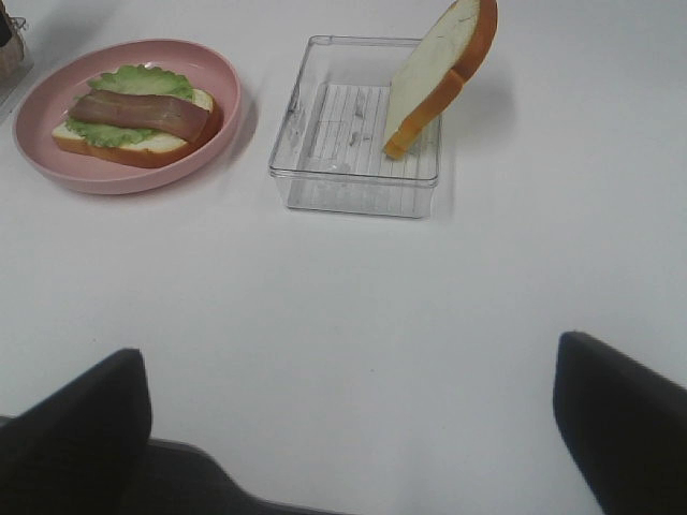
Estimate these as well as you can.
> One statement says the bacon is right of the image centre; another says it is left. Which should be rejected, the second or the first?
the first
> If you ran np.flipud on the photo, which side would the bacon appear on, left or right?
left
